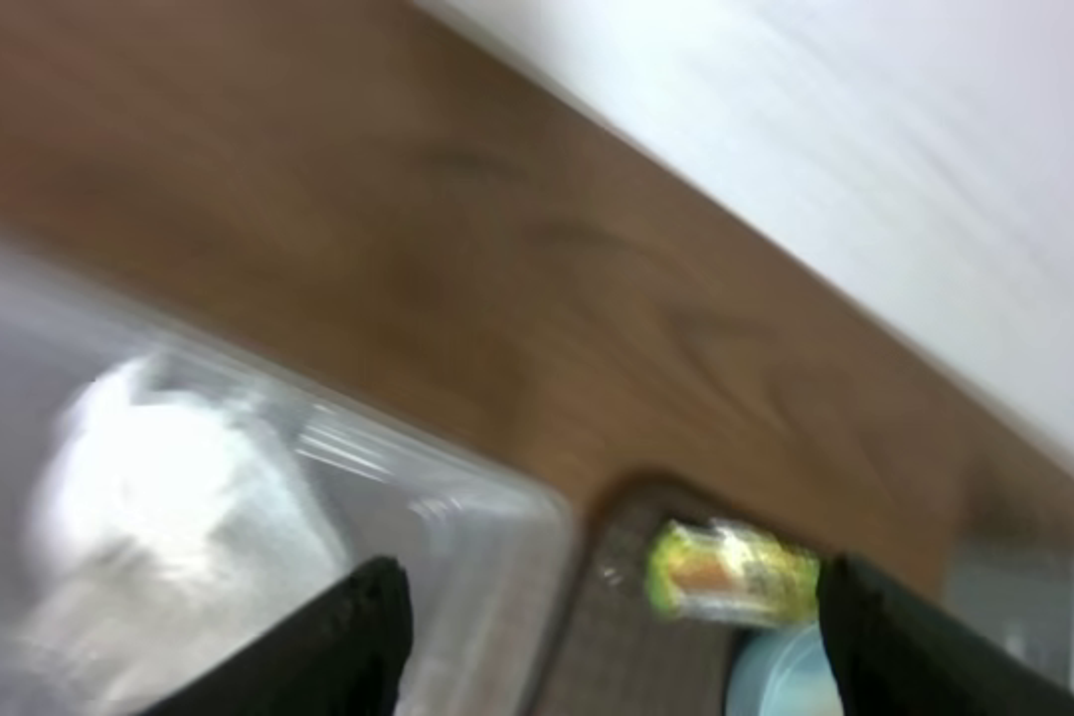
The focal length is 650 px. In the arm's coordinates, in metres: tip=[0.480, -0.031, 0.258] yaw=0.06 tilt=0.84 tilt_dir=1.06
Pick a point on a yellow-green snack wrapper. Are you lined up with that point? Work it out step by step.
Yellow-green snack wrapper: at (734, 577)
Spot straight below the gripper: (331, 525)
Error right in the picture: about 0.242 m
Error up in the picture: about -0.034 m
Picture right, in the arm's axes = (cos(yaw), sin(yaw)) = (cos(0.06), sin(0.06)) = (0.998, 0.060)
Picture up, in the arm's axes = (-sin(yaw), cos(yaw)) = (-0.060, 0.998)
Move = error right * picture right + error up * picture up = 0.242 * (0.998, 0.060) + (-0.034) * (-0.060, 0.998) = (0.244, -0.019) m
Goal = tip + move = (0.480, -0.031) + (0.244, -0.019) = (0.724, -0.050) m
Length of the move = sqrt(0.244^2 + (-0.019)^2) = 0.245 m
Lined up (within 0.02 m)? 0.245 >= 0.02, so no
